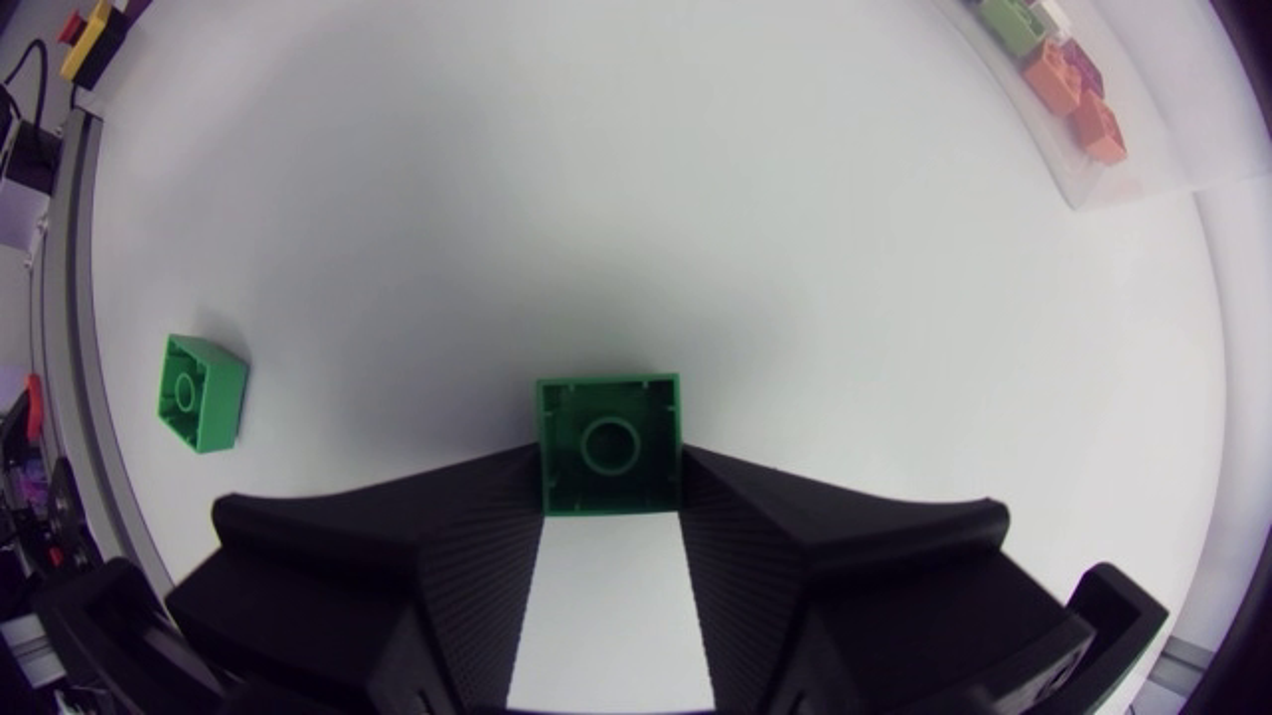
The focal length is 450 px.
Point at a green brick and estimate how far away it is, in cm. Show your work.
Pixel: (607, 416)
Opposite edges: (606, 378), (613, 513)
Size in pixels = √((613 − 606)² + (513 − 378)²) = 135 px
Real size ≈ 3.0 cm
Depth = focal length × real size ÷ size in pixels = 450 × 3.0 ÷ 135 = 10.0 cm
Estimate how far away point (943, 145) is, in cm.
12.7
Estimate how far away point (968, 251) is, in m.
0.12
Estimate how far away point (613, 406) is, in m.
0.10
